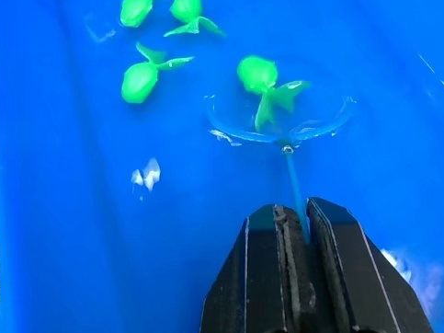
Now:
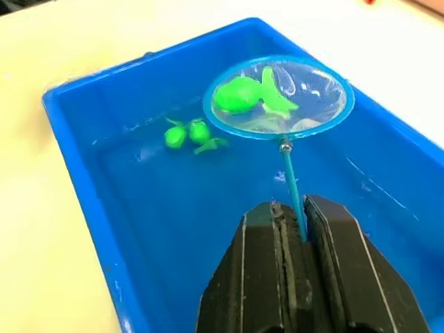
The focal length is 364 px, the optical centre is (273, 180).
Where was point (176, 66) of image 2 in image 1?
out of view
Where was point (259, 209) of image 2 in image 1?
on the gripper
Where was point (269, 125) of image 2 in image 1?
moved
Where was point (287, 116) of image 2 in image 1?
moved
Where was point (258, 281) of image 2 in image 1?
on the gripper
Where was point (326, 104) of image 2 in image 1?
moved
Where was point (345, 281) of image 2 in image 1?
on the gripper
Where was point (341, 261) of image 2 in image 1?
on the gripper
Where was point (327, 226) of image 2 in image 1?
on the gripper
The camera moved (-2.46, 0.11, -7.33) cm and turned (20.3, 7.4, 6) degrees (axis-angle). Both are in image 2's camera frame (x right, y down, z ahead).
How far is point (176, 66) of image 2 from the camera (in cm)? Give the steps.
Same point in image 1: out of view, so can't triangulate
Estimated depth ≈ 31.8 cm
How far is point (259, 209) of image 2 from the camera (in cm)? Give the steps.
Same point in image 1: it moves with the camera, so can't triangulate
Estimated depth ≈ 8.3 cm
